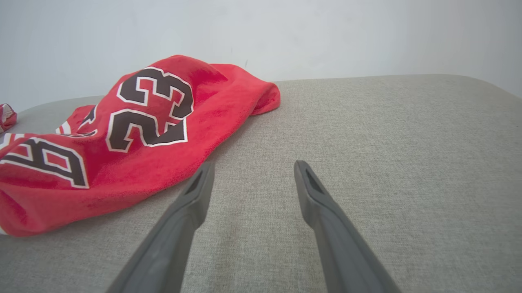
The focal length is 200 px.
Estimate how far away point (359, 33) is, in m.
0.45
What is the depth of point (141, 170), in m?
0.17
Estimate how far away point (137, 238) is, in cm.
15.0
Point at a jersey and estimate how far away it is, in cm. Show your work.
Pixel: (135, 134)
Endpoints: (106, 94), (155, 191)
Size in pixels = sqrt((155 - 106)^2 + (191 - 94)^2) = 109 px
Physical size: about 9.8 cm
Depth = focal length * physical size / size in pixels = 200 * 9.8 / 109 = 18.0 cm
